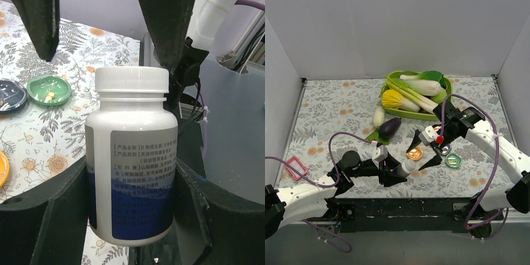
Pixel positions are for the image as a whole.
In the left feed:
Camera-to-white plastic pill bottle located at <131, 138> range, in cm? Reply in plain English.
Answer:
Around 9.6cm.
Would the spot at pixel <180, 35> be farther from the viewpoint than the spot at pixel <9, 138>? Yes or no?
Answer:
no
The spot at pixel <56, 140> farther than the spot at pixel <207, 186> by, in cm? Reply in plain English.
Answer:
I'd say 25.4cm.
